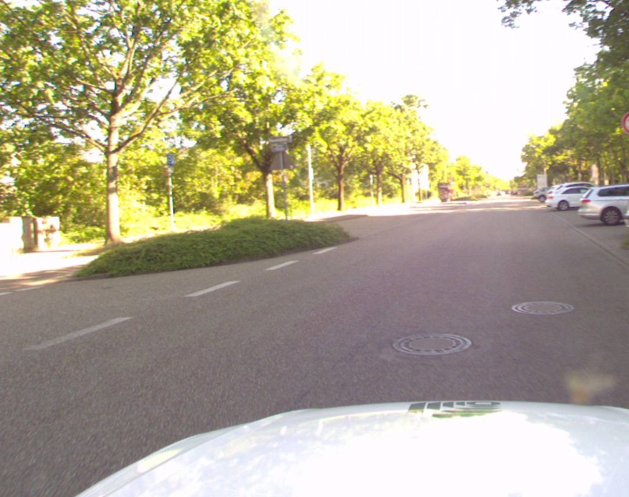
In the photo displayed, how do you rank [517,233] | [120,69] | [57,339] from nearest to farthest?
[57,339]
[517,233]
[120,69]

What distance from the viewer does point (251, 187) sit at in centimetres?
3830

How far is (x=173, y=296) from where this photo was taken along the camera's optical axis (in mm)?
10226

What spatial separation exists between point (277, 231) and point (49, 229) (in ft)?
26.8

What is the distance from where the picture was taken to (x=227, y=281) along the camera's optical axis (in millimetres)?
11386

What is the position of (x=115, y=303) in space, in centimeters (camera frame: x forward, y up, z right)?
(1006, -79, -298)

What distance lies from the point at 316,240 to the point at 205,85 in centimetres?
875

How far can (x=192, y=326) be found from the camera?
754 centimetres

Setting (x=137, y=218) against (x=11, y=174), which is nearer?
(x=11, y=174)

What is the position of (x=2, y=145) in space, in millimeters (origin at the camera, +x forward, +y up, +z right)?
(18568, 3051, -8627)

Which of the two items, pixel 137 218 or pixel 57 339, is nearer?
pixel 57 339

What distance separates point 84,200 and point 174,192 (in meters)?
8.13

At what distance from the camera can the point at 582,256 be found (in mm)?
11235

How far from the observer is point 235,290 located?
10.2 m

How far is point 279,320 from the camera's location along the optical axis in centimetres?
732

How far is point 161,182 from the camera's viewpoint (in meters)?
30.5

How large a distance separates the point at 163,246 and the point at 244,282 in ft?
15.3

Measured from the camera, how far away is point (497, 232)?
18613 millimetres

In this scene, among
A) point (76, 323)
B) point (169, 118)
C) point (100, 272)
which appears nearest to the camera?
point (76, 323)

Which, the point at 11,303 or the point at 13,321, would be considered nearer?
the point at 13,321

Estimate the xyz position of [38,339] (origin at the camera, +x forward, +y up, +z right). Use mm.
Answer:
(7775, -1001, -3112)

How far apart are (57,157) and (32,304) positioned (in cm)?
1230

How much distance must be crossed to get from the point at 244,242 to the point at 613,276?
9.81m
